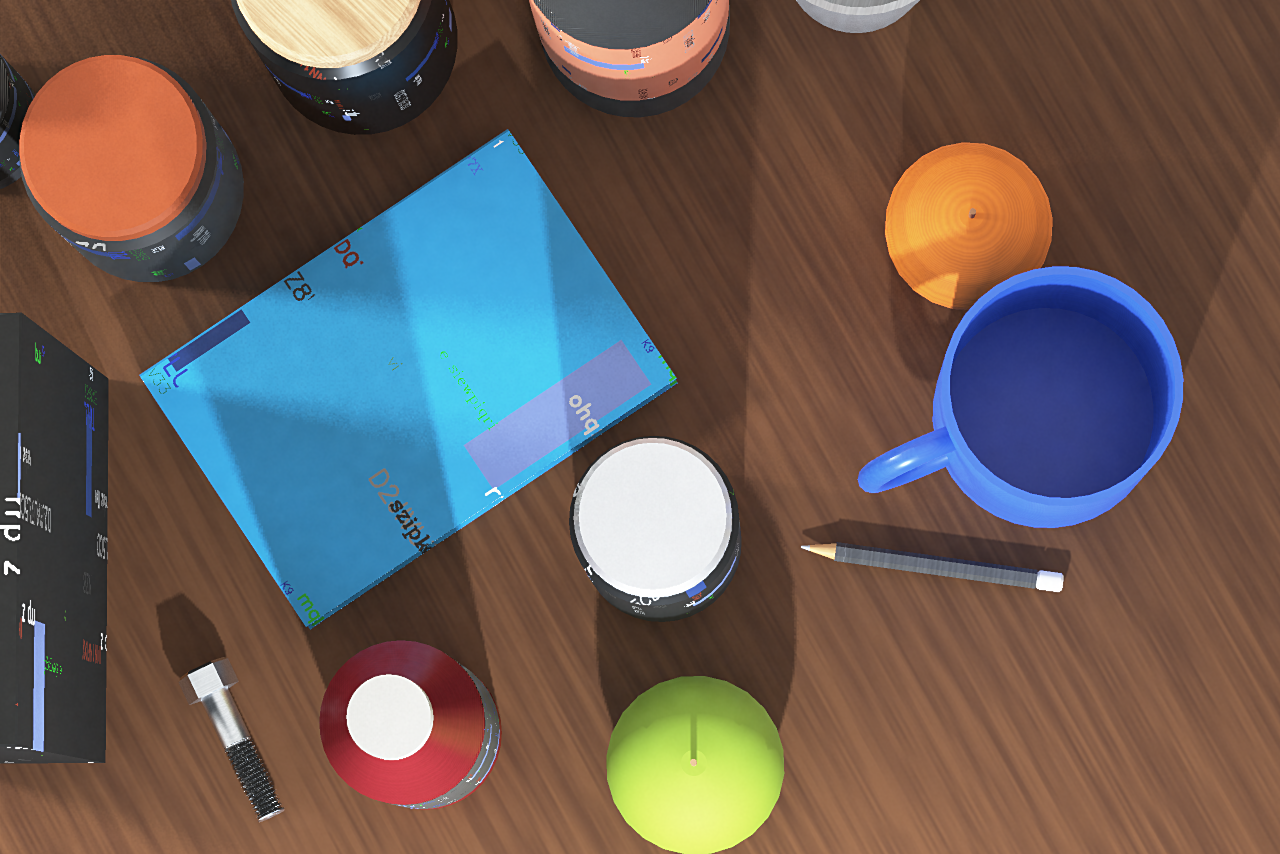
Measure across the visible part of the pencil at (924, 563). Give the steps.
Actual span: about 10.3 cm
Edge pixels: (801, 546), (1062, 583)
Span in the image = sqrt((1062 - 801)^2 + (583 - 546)^2) = 264 px
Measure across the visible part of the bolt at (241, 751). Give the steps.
Actual span: about 6.5 cm
Edge pixels: (201, 666), (272, 816)
Span in the image = sqrt((272 - 201)^2 + (816 - 666)^2) = 166 px
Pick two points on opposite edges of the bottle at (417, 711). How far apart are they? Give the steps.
Actual span: about 5.9 cm
Edge pixels: (374, 799), (446, 654)
Span in the image = sqrt((446 - 374)^2 + (799 - 654)^2) = 162 px
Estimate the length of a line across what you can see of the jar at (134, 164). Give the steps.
Actual span: about 7.3 cm
Edge pixels: (55, 230), (206, 106)
Span in the image = sqrt((206 - 55)^2 + (230 - 106)^2) = 195 px
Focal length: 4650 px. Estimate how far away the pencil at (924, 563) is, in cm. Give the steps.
Distance from the camera = focal length * actual span / span in the image = 4650 * 10.3 / 264 = 181.4 cm
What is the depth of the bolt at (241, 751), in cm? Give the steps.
Distance from the camera = focal length * actual span / span in the image = 4650 * 6.5 / 166 = 182.1 cm
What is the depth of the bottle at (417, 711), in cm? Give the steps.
Distance from the camera = focal length * actual span / span in the image = 4650 * 5.9 / 162 = 169.4 cm
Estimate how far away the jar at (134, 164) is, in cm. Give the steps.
Distance from the camera = focal length * actual span / span in the image = 4650 * 7.3 / 195 = 174.1 cm
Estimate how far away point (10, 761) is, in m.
1.804
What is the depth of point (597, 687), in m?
1.827
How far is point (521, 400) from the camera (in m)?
1.822
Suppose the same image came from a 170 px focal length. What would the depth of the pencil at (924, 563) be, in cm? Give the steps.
Distance from the camera = focal length * actual span / span in the image = 170 * 10.3 / 264 = 6.6 cm
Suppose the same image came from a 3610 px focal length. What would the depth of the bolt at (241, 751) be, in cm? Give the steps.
Distance from the camera = focal length * actual span / span in the image = 3610 * 6.5 / 166 = 141.4 cm
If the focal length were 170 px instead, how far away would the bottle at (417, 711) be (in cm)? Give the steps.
Distance from the camera = focal length * actual span / span in the image = 170 * 5.9 / 162 = 6.2 cm
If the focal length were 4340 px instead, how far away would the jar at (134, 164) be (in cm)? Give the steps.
Distance from the camera = focal length * actual span / span in the image = 4340 * 7.3 / 195 = 162.5 cm
